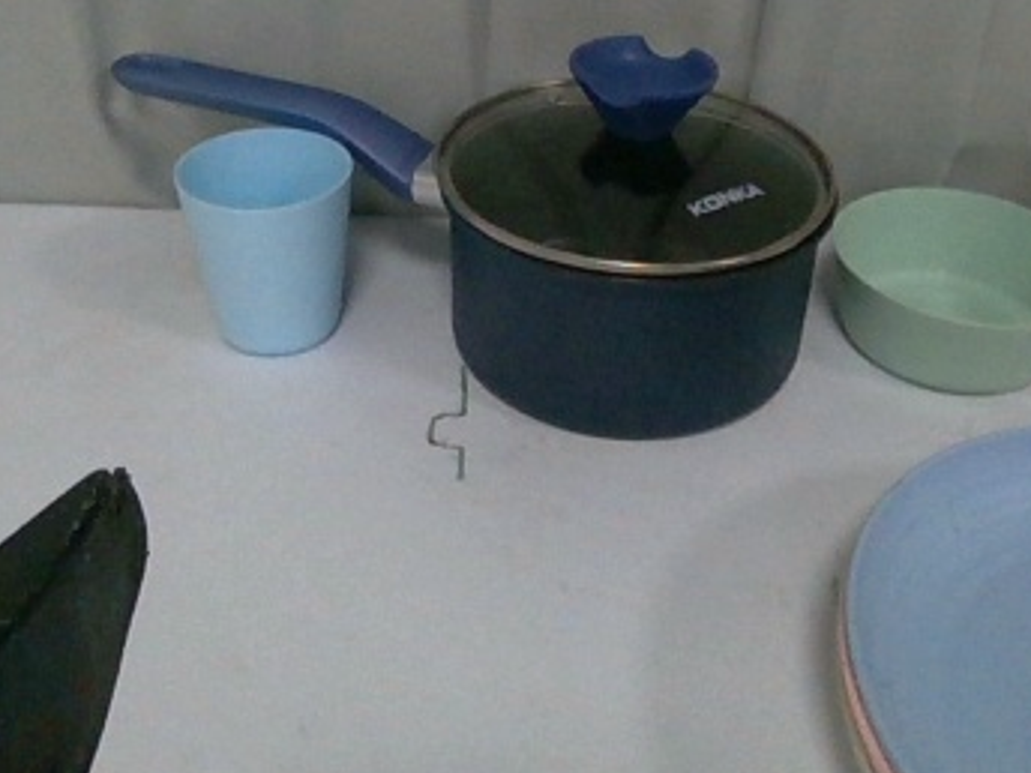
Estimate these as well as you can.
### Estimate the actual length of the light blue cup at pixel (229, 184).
10.3 cm.

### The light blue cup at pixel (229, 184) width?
6.5 cm.

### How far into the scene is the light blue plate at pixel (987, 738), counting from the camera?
36.8 cm.

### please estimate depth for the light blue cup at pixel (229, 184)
54.8 cm.

